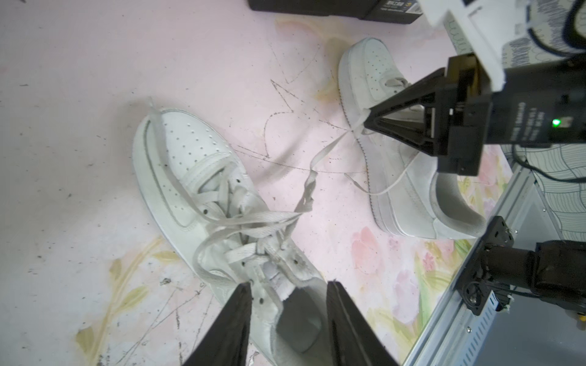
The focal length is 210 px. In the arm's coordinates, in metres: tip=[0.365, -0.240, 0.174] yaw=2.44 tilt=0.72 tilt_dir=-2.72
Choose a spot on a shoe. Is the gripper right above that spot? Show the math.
Shoe: pixel (418, 203)
Where the gripper would land: (260, 266)
Error right in the picture ~ 0.201 m
Error up in the picture ~ 0.046 m
Picture right, in the arm's axes = (cos(yaw), sin(yaw)) = (cos(2.44), sin(2.44)) = (-0.764, 0.645)
Picture up, in the arm's axes = (-sin(yaw), cos(yaw)) = (-0.645, -0.764)
Move = error right * picture right + error up * picture up = 0.201 * (-0.764, 0.645) + 0.046 * (-0.645, -0.764) = (-0.183, 0.095) m
Goal = tip + move = (0.365, -0.240) + (-0.183, 0.095) = (0.182, -0.145) m
Length of the move = sqrt((-0.183)**2 + 0.095**2) = 0.206 m
Lined up (within 0.02 m)? 0.206 >= 0.02, so no
